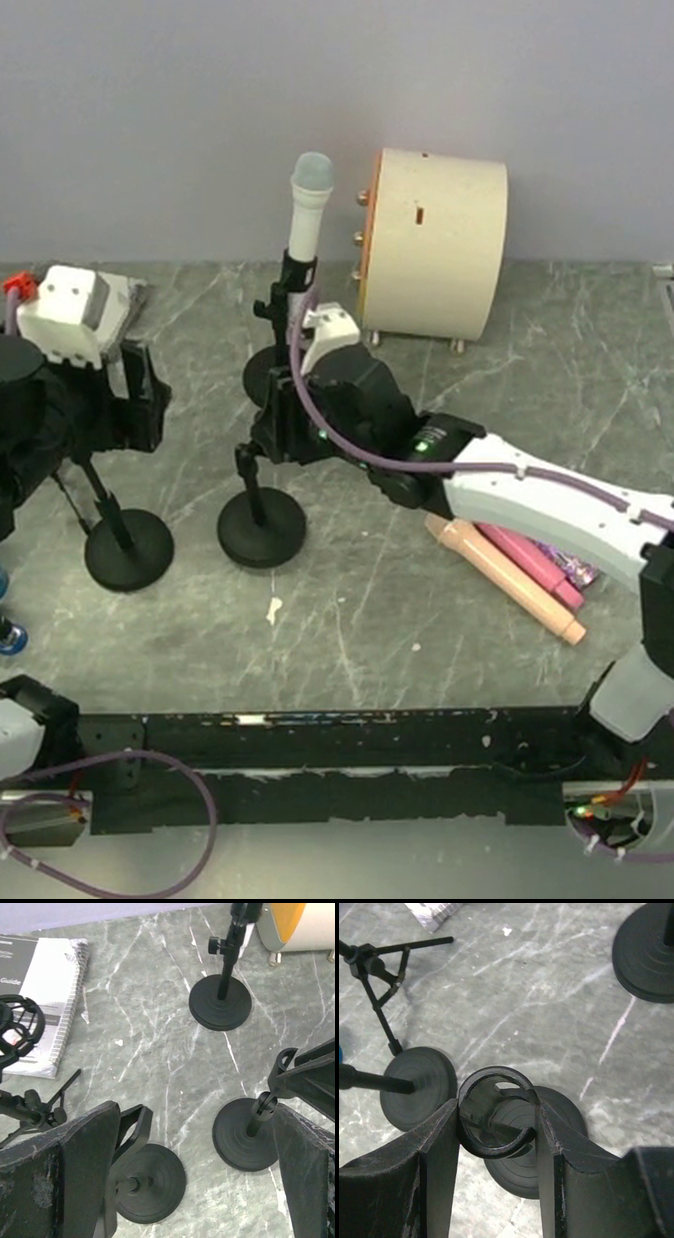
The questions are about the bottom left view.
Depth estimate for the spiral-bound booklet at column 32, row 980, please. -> 0.556 m
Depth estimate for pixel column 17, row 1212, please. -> 0.075 m
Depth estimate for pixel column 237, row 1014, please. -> 0.519 m
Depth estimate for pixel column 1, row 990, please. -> 0.554 m
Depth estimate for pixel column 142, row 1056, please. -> 0.514 m
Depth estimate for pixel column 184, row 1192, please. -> 0.439 m
